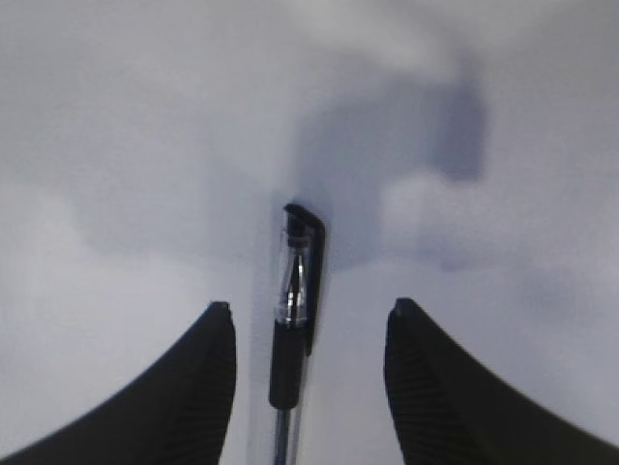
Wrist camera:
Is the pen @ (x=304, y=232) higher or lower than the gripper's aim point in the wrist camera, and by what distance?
Up 0.012 m
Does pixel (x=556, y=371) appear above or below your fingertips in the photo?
Below
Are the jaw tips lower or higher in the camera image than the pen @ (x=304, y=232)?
Lower
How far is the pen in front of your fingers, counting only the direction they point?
0.022 m
